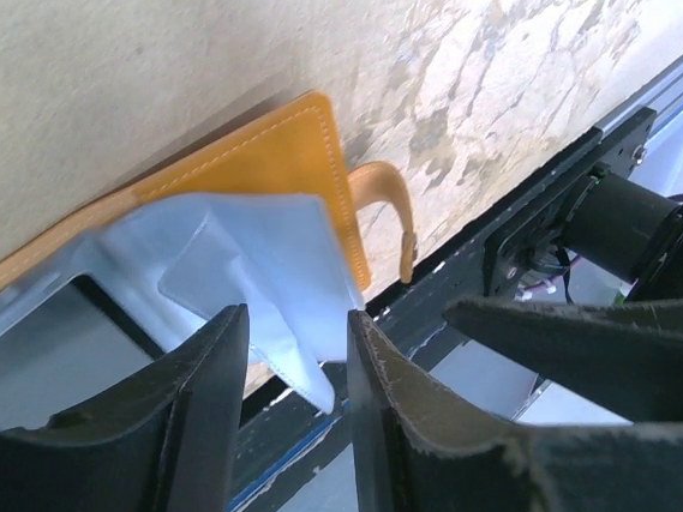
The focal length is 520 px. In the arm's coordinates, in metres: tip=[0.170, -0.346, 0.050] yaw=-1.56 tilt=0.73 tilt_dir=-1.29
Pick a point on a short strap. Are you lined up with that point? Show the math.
Short strap: at (377, 181)
Spot straight below the gripper: (262, 287)
Error right in the image ~ 0.061 m
Error up in the image ~ 0.008 m
Image right, in the arm's axes = (cos(yaw), sin(yaw)) = (cos(-1.56), sin(-1.56)) = (0.011, -1.000)
Image up, in the arm's axes = (-sin(yaw), cos(yaw)) = (1.000, 0.011)
Move = error right * image right + error up * image up = 0.061 * (0.011, -1.000) + 0.008 * (1.000, 0.011) = (0.009, -0.061) m
Target = tip + move = (0.170, -0.346) + (0.009, -0.061) = (0.179, -0.407) m
Distance to move = sqrt(0.009**2 + (-0.061)**2) = 0.062 m
Lined up (within 0.02 m)? 0.062 >= 0.02, so no
